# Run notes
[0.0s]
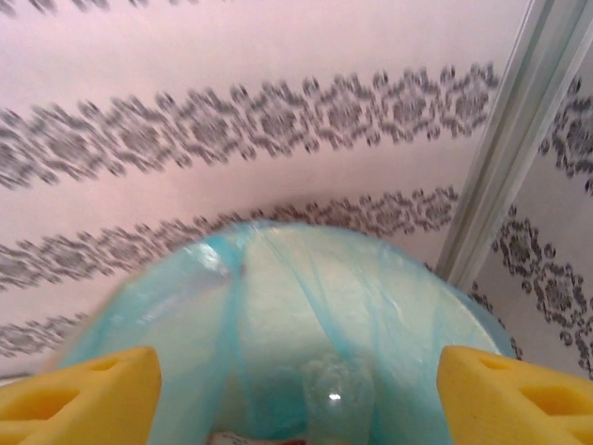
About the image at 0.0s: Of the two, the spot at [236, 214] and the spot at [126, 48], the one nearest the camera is the spot at [126, 48].
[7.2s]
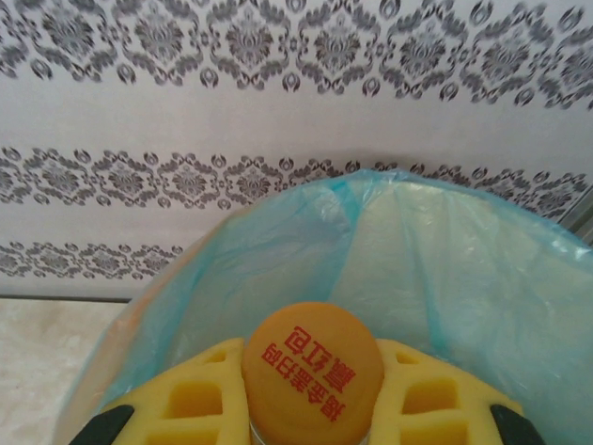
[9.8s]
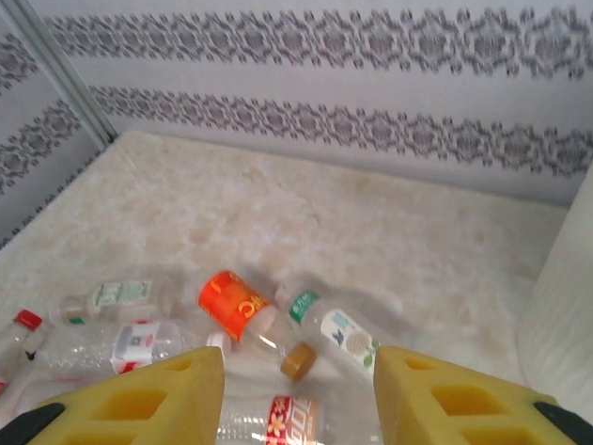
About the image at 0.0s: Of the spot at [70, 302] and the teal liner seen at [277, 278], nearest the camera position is the teal liner seen at [277, 278].
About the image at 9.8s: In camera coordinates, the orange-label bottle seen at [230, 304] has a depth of 41.9 cm.
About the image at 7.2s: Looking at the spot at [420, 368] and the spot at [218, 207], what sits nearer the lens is the spot at [420, 368].
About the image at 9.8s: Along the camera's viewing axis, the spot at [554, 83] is 40.0 cm out.
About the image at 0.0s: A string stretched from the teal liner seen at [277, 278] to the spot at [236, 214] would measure 11.7 cm.
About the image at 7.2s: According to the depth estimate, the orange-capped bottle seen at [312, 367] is 7.4 cm from the camera.
